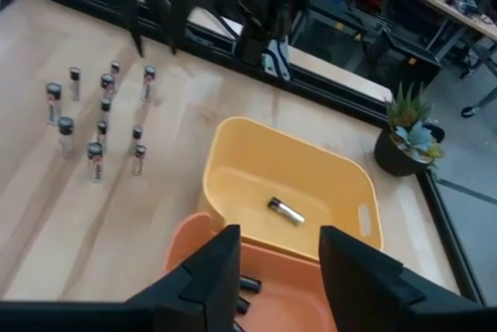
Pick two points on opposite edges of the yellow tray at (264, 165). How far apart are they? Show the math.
Physical size ~ 21.0 cm
Opposite edges: (207, 165), (380, 230)
Apparent size = sqrt((380 - 207)**2 + (230 - 165)**2) = 185 px
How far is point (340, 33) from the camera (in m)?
2.12
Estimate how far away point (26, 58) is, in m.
0.40
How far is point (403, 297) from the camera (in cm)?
6.0
